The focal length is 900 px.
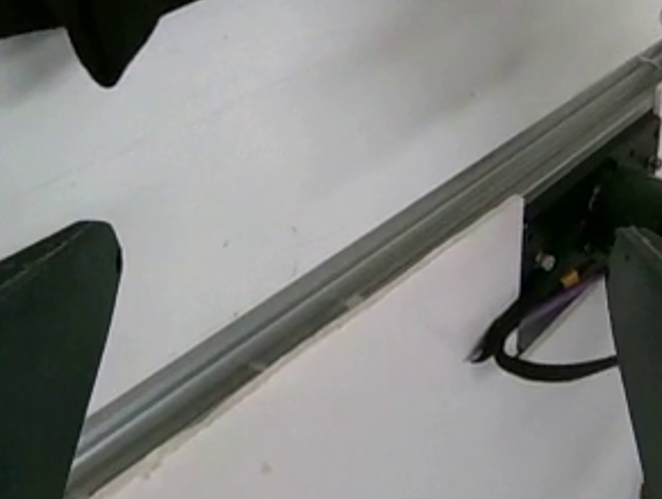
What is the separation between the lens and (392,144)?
418 mm

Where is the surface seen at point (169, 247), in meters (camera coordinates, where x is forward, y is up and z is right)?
(0.335, 0.002, -0.059)

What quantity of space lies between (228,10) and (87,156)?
73mm

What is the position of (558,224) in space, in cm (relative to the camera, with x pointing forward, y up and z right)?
(56.7, 1.6, 14.6)

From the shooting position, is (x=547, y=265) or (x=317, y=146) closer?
(x=317, y=146)

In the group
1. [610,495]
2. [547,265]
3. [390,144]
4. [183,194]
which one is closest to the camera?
[183,194]

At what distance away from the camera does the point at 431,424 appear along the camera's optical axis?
52.7cm

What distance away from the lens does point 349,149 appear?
0.395 m

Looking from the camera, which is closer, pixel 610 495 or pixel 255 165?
pixel 255 165

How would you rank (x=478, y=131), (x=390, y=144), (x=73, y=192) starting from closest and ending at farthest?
(x=73, y=192)
(x=390, y=144)
(x=478, y=131)

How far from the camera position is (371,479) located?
495 mm

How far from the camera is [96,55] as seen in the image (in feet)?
0.879

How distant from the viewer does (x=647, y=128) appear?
618mm

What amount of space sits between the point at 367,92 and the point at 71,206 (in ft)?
0.488

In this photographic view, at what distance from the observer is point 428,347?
19.48 inches

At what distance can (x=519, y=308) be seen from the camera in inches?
21.66

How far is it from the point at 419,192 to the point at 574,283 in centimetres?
19.2

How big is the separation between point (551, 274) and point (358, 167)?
0.710 feet

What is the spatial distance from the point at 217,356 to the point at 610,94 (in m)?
0.347

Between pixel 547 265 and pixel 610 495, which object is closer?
pixel 547 265

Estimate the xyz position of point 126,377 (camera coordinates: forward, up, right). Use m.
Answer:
(0.341, -0.046, -0.075)

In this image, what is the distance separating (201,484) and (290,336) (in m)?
0.071

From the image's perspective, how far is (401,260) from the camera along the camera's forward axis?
1.491 ft
